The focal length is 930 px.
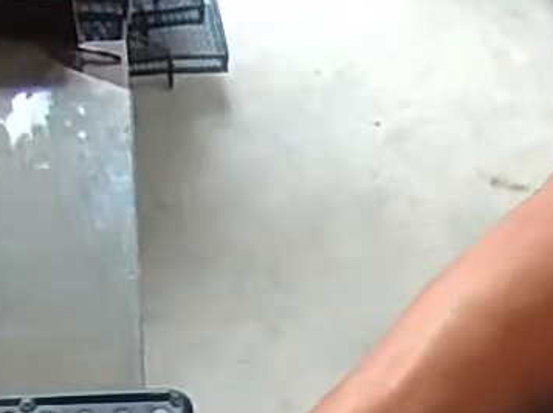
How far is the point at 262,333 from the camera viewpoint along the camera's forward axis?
120.6 centimetres

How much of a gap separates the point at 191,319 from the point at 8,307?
628 mm

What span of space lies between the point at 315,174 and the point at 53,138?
2.594 feet

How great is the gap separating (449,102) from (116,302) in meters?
1.15

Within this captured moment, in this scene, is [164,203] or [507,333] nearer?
[507,333]

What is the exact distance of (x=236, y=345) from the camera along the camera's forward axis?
1181 mm

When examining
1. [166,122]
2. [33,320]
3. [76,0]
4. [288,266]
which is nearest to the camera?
[33,320]

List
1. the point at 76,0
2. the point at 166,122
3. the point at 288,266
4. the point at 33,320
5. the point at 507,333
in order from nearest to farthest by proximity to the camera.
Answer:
the point at 507,333 < the point at 33,320 < the point at 76,0 < the point at 288,266 < the point at 166,122

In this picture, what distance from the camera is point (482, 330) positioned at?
334mm

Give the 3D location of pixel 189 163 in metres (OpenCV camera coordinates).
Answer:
(-0.132, -0.065, 1.412)

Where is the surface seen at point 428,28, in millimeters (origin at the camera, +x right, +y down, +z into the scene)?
(276, -326, 1786)

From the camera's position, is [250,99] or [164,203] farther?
[250,99]

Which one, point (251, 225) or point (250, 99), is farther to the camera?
point (250, 99)

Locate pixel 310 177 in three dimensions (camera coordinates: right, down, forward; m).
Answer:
(0.050, -0.044, 1.434)

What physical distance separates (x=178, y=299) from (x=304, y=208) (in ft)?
0.88

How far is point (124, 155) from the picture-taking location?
68.1 cm

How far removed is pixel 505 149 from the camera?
4.970 ft

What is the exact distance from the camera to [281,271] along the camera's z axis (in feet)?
4.25

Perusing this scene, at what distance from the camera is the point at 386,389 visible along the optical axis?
12.97 inches

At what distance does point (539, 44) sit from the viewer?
177.5cm

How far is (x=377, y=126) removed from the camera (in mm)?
1555

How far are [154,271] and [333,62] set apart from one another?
61.7 centimetres

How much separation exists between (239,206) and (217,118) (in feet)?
0.71
